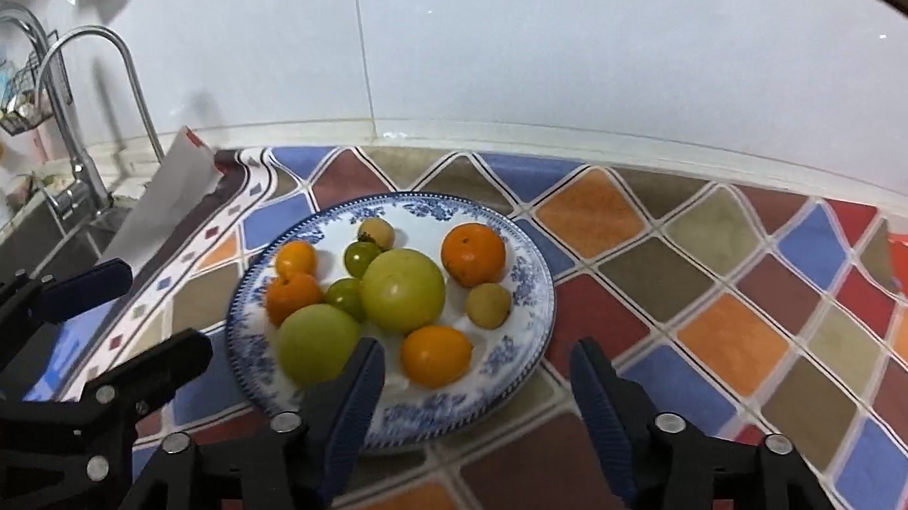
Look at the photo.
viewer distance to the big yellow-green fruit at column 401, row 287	21 cm
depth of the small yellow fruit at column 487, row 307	23 cm
